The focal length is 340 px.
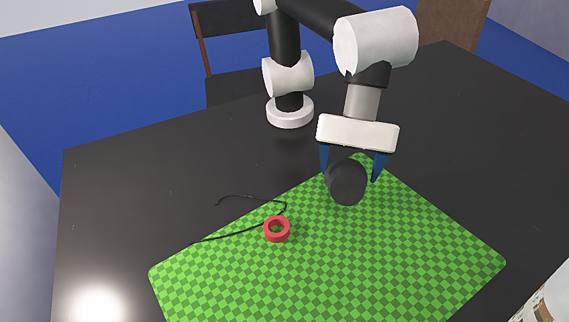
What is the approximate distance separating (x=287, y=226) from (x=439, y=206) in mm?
301

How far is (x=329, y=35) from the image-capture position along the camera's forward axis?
59.4 centimetres

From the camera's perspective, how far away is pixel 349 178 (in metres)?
0.567

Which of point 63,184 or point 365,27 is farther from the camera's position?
point 63,184

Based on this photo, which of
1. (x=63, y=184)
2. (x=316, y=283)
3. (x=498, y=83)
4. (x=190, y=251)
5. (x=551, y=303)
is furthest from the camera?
(x=498, y=83)

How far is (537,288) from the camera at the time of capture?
0.537m

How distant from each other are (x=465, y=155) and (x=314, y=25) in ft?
1.469

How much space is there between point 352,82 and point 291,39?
0.826 ft

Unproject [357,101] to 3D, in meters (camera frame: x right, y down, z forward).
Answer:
(0.121, -0.098, 0.558)

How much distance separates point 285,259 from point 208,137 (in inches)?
16.05

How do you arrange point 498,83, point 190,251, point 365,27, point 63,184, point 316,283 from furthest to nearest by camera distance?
point 498,83 → point 63,184 → point 190,251 → point 316,283 → point 365,27

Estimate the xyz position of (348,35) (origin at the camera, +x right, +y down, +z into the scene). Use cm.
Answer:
(10.0, -19.5, 52.8)

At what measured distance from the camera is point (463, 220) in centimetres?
63.8

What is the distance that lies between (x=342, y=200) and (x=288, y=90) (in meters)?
0.348

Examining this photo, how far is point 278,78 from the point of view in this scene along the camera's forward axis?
78.4cm

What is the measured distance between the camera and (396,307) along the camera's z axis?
530 mm

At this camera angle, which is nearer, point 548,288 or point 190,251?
point 548,288

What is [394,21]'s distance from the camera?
1.708 ft

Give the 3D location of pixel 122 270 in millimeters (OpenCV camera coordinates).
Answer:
(-292, 196, 611)

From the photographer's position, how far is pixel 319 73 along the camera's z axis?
2765 mm

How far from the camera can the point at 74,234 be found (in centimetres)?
67.6

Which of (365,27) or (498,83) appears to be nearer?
(365,27)

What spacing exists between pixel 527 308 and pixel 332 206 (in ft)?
1.145
